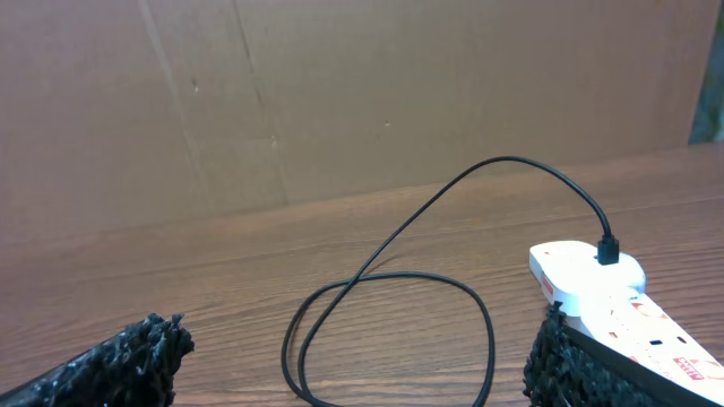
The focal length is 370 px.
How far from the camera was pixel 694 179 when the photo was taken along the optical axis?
49.0cm

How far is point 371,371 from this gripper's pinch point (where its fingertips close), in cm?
23.8

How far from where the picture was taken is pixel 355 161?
0.623 metres

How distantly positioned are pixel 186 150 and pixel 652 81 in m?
0.750

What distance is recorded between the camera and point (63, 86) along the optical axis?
59.3cm

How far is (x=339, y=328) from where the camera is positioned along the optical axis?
0.359 metres

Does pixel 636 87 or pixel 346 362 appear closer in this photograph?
pixel 346 362

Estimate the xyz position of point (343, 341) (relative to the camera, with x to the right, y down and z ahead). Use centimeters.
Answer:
(-1.4, 13.1, 34.3)

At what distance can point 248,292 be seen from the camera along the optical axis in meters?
0.439

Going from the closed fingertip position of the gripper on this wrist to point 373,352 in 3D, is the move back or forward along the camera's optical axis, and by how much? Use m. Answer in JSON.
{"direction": "forward", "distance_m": 0.231}

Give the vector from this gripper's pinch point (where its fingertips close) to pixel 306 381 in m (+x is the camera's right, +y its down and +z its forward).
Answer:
(-0.044, 0.117, 0.214)

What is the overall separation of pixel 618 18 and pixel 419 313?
1.663 feet

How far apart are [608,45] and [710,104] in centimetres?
19.5

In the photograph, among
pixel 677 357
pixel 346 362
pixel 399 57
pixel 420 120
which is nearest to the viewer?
pixel 677 357

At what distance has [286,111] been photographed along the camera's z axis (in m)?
0.594

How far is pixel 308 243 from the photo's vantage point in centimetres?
52.2

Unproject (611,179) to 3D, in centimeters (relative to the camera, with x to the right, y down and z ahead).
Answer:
(36.9, -3.3, 53.0)

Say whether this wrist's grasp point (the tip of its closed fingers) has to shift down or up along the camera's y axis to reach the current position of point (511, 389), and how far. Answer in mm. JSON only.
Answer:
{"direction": "down", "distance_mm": 104}

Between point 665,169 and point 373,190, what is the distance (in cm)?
43.7

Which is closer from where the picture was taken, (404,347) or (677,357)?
(677,357)

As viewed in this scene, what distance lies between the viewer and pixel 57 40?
1.849 ft

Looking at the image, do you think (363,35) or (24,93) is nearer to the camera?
(363,35)

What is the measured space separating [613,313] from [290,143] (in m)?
0.493

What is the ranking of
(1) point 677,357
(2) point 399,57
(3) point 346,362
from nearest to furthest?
(1) point 677,357 → (3) point 346,362 → (2) point 399,57

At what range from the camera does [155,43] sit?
0.559m

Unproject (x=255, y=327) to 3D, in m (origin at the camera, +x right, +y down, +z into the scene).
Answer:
(-0.108, 0.131, 0.382)

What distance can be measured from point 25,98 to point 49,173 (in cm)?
13.2
